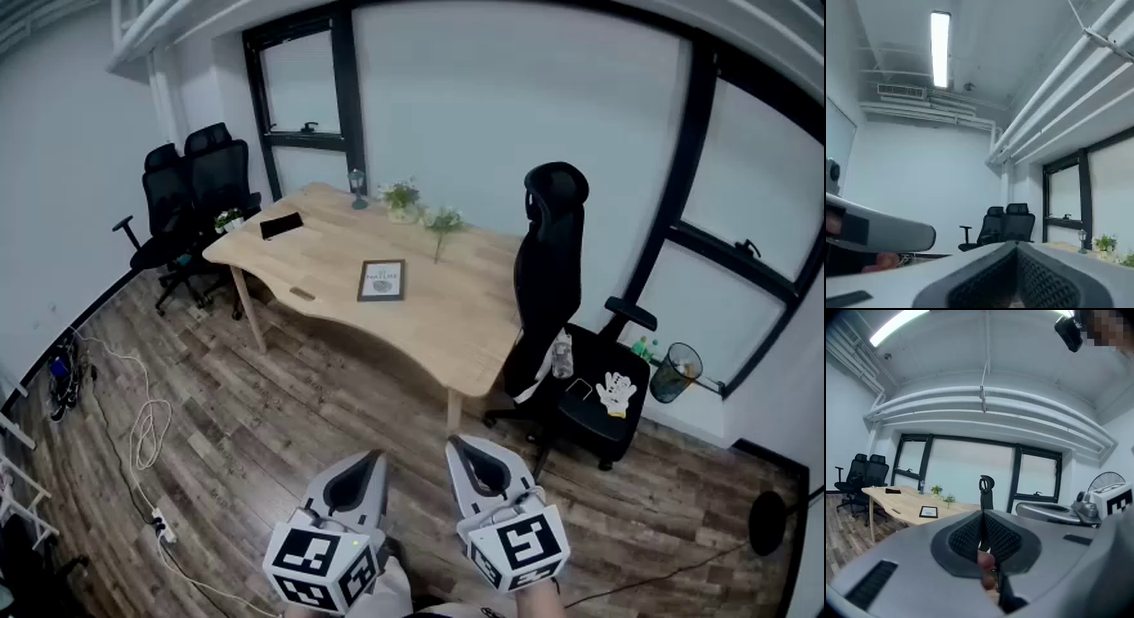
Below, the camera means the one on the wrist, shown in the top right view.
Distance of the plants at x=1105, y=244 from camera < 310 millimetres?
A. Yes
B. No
B
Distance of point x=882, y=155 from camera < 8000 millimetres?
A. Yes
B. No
A
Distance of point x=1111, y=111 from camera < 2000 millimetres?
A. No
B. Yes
B
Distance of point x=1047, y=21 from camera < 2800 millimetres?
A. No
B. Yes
B
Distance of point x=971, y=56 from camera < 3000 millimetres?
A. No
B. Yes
B
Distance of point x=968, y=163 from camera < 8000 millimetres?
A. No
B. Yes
B
